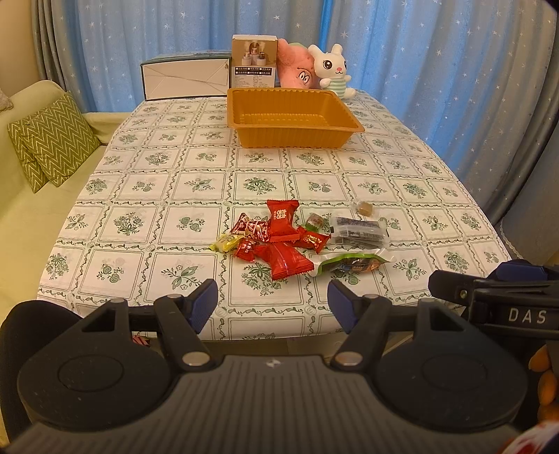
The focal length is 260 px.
farther object (the point at <349, 213> | the point at <480, 186>): the point at <480, 186>
farthest of the point at <309, 192> and the point at <225, 328>: the point at <309, 192>
depth offset the point at <277, 88> relative to the point at <100, 238>: 26.2 centimetres
